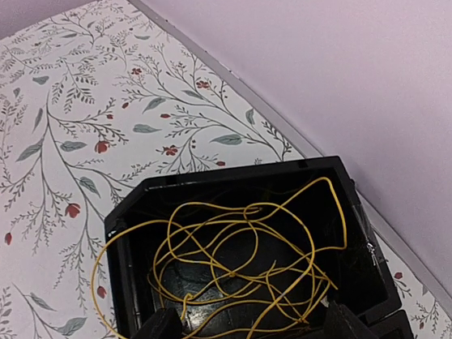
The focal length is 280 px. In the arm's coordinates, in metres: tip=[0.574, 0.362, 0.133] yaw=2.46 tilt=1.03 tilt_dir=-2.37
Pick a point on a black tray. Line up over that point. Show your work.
Black tray: at (358, 269)
Going straight down, the gripper lands at: (221, 330)
Offset right in the picture: about 0.090 m
Offset up in the picture: about 0.035 m
Picture right, in the arm's axes = (cos(yaw), sin(yaw)) = (cos(2.46), sin(2.46)) = (-0.777, 0.630)
Picture up, in the arm's axes = (-sin(yaw), cos(yaw)) = (-0.630, -0.777)
Move = offset right * picture right + offset up * picture up = 0.090 * (-0.777, 0.630) + 0.035 * (-0.630, -0.777) = (-0.092, 0.030) m
Goal = tip + move = (0.574, 0.362) + (-0.092, 0.030) = (0.482, 0.392) m
Distance to move = sqrt((-0.092)^2 + 0.030^2) = 0.097 m
Lined up before the move (within 0.02 m)? 0.097 >= 0.02, so no
